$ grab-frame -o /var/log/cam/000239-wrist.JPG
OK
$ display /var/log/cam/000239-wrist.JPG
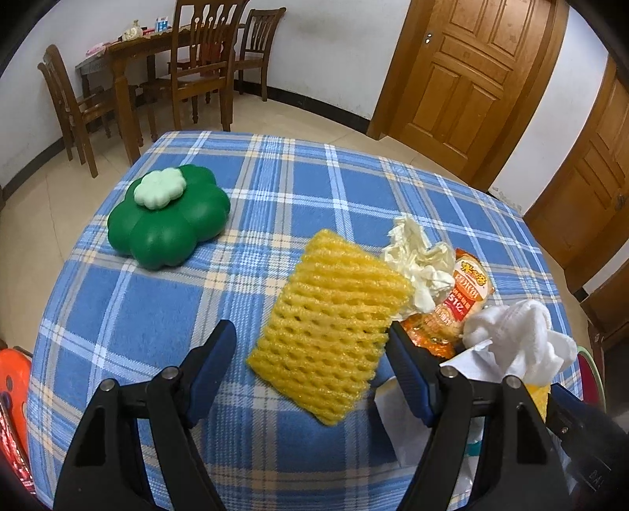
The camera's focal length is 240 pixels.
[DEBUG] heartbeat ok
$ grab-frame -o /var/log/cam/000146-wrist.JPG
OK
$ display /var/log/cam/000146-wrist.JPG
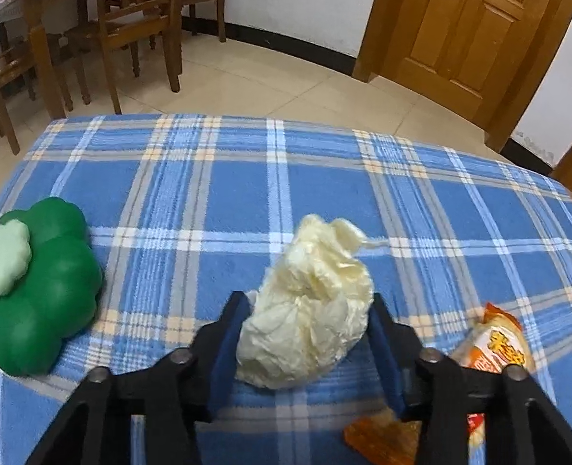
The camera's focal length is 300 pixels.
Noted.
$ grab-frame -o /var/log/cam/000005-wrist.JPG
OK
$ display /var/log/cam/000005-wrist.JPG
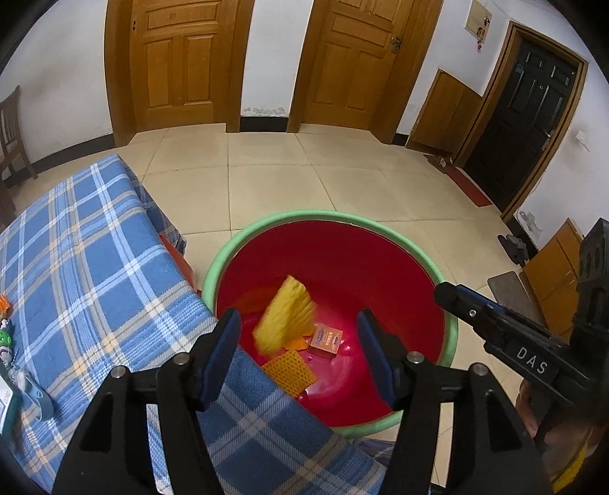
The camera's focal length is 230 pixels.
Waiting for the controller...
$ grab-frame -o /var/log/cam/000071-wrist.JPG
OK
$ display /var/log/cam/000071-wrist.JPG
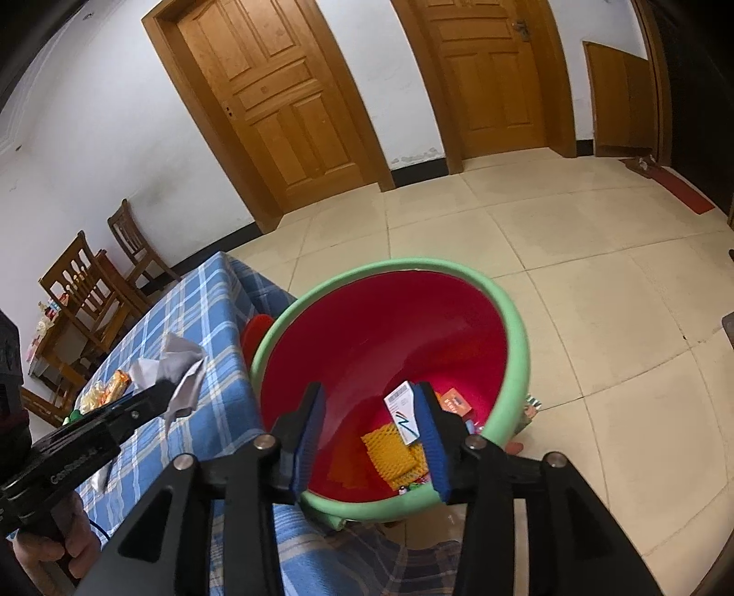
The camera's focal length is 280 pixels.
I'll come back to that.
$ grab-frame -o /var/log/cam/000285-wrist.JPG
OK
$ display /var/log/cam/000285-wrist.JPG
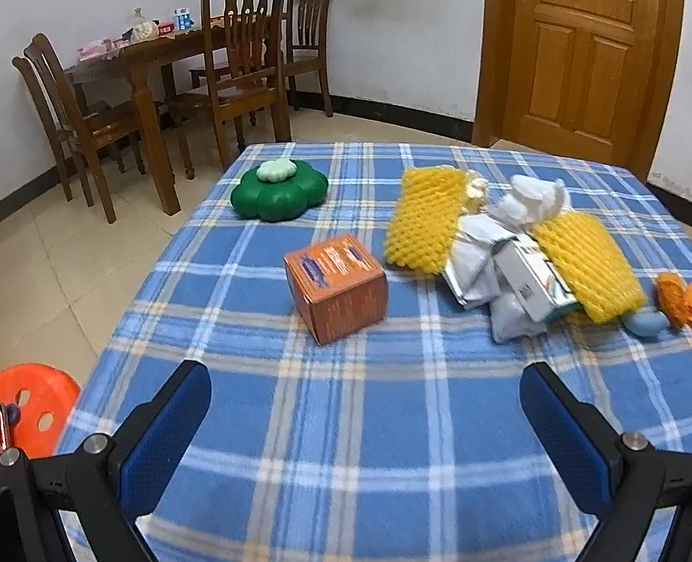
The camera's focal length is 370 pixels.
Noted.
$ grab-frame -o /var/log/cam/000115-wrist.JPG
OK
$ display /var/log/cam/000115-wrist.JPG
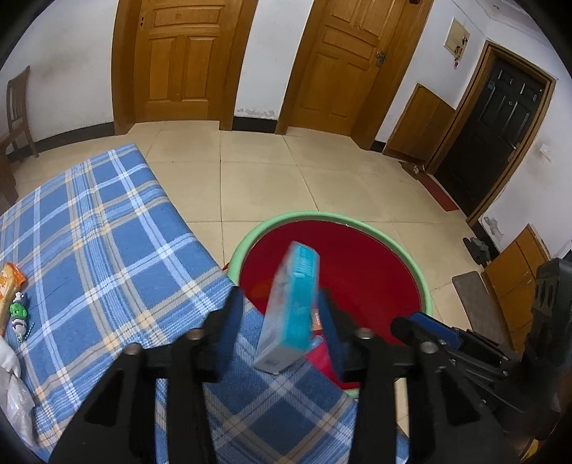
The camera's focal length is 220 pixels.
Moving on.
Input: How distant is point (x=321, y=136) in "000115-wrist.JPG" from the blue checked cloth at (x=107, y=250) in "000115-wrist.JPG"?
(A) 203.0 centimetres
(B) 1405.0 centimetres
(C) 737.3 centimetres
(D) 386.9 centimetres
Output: A
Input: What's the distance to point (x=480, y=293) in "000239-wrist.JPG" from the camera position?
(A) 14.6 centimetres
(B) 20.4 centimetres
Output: A
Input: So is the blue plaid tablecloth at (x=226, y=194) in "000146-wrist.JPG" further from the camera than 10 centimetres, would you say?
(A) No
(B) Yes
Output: B
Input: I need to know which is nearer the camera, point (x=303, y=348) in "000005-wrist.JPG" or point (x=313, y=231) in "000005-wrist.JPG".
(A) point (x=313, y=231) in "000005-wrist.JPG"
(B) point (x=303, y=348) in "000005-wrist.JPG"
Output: A
